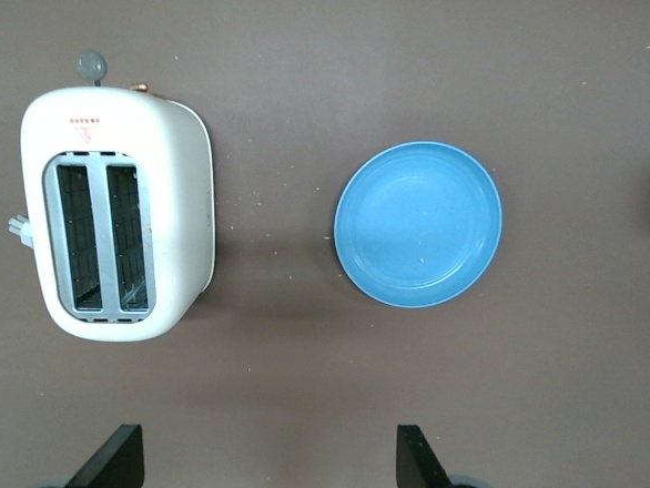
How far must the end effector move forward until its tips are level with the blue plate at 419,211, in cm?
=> About 36.2 centimetres.
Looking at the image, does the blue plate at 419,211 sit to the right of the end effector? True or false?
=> true
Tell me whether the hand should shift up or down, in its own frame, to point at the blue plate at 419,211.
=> Up.
